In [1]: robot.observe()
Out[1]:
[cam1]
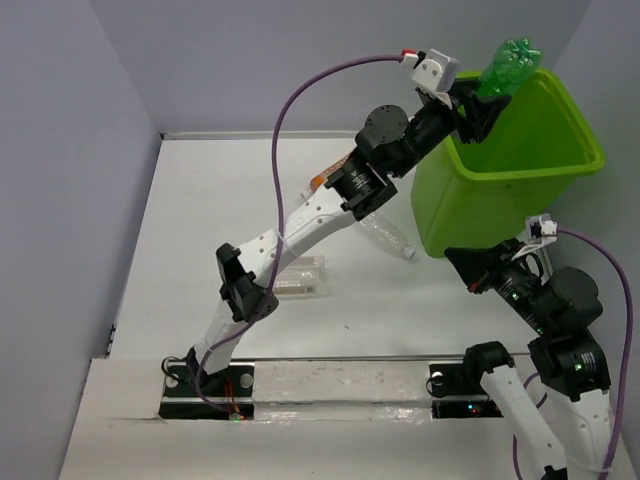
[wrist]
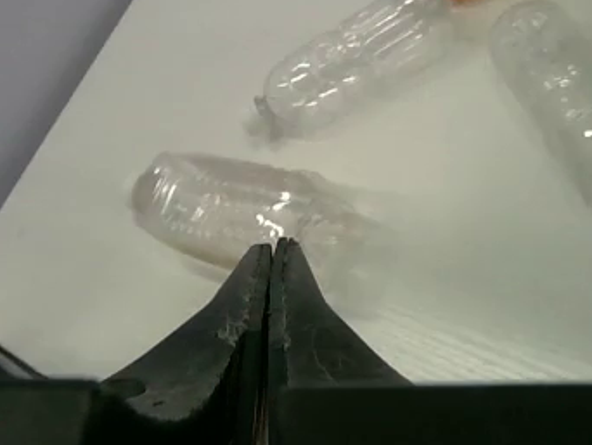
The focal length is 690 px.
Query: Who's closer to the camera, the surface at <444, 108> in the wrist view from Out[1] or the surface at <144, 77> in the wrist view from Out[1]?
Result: That's the surface at <444, 108> in the wrist view from Out[1].
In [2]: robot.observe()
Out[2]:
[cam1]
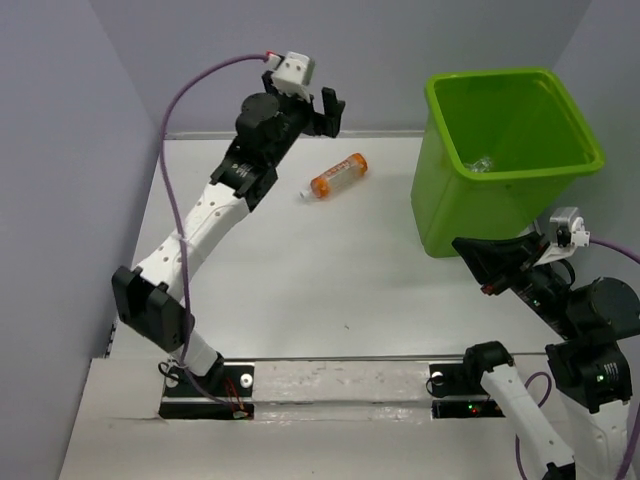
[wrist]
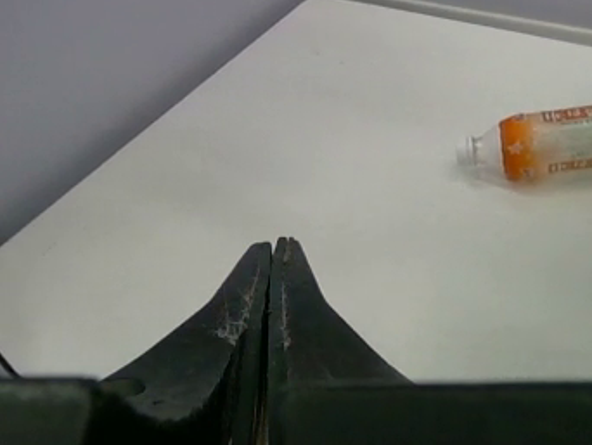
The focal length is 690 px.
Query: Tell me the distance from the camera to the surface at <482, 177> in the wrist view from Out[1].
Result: Approximately 19.9 inches.
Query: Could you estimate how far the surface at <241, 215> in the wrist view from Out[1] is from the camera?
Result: I'd say 20.8 inches.
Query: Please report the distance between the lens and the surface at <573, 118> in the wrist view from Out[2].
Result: Around 25.4 inches.
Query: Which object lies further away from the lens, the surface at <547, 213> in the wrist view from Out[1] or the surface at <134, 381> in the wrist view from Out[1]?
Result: The surface at <547, 213> in the wrist view from Out[1] is deeper.
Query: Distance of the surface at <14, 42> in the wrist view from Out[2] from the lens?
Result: 32.5 inches from the camera.
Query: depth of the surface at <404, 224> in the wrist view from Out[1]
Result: It's 20.7 inches away.
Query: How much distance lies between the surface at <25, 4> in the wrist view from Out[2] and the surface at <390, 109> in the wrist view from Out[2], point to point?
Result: About 18.3 inches, straight-line.
